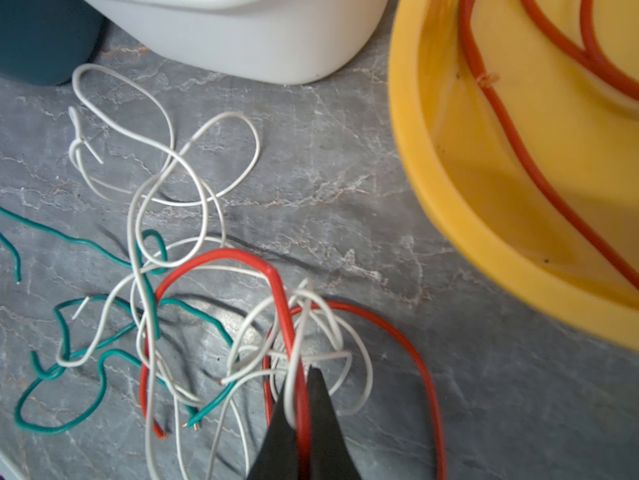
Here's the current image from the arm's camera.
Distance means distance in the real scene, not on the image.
Let me check the distance from point <371, 101> to point <128, 325>. Use a full sentence.
=> A string stretched from point <371, 101> to point <128, 325> would measure 16.9 centimetres.
Let me know the depth of point <99, 426>. Use a full sentence.
=> In this image, the depth of point <99, 426> is roughly 14.8 centimetres.
What's the camera depth reading for point <483, 121>? Use a full sentence.
=> The distance between the lens and point <483, 121> is 10.9 centimetres.
How far into the scene is point <371, 101>, counting from the camera? Use a full sentence.
=> The z-distance from the camera to point <371, 101> is 12.3 centimetres.
Point <110, 43> — depth? Use a full sentence.
=> The z-distance from the camera to point <110, 43> is 15.9 centimetres.
Estimate how far from the lens point <167, 127> is. Use a full sentence.
=> Measured from the camera, point <167, 127> is 14.7 centimetres away.
